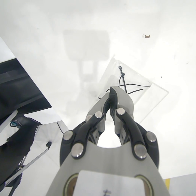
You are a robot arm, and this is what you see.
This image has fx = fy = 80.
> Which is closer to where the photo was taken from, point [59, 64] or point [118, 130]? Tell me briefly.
Closer: point [118, 130]
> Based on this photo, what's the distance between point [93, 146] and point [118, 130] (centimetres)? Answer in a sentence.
I'd say 3.7 centimeters.
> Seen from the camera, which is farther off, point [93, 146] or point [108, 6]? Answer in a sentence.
I'd go with point [108, 6].
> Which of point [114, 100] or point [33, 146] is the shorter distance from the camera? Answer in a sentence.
Pretty sure it's point [114, 100].
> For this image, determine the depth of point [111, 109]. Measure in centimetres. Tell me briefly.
Depth: 11.6 centimeters.
